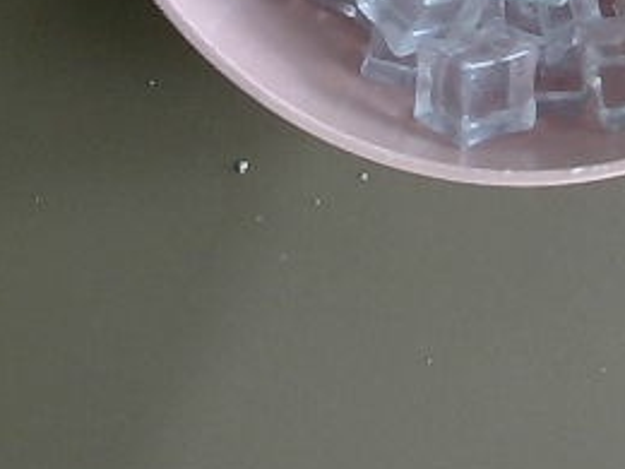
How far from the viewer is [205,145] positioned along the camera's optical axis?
0.349m

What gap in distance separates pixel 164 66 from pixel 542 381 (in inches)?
6.03

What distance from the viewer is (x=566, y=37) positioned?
260 mm

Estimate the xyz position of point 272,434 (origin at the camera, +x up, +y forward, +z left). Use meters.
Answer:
(-0.063, 0.364, 0.012)

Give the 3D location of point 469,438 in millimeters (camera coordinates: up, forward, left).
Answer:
(-65, 356, -50)

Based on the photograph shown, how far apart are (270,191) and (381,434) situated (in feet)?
0.279

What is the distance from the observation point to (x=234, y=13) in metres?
0.272

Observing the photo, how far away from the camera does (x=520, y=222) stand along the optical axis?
34.1 cm

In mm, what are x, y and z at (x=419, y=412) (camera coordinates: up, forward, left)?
(-56, 356, -34)

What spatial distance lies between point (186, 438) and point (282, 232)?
2.90 inches

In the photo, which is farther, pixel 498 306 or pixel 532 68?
pixel 498 306

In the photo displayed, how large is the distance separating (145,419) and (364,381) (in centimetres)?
7.1

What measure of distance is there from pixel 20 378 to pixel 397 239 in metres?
0.128

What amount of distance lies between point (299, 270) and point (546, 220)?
7.9 centimetres

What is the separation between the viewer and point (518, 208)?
0.341 meters

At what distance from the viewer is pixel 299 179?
13.69 inches

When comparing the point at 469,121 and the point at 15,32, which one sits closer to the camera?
the point at 469,121

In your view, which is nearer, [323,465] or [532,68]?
[532,68]

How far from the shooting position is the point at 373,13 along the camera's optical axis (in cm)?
26.5

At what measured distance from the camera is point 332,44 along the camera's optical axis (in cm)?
29.4

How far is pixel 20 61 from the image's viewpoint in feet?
1.154
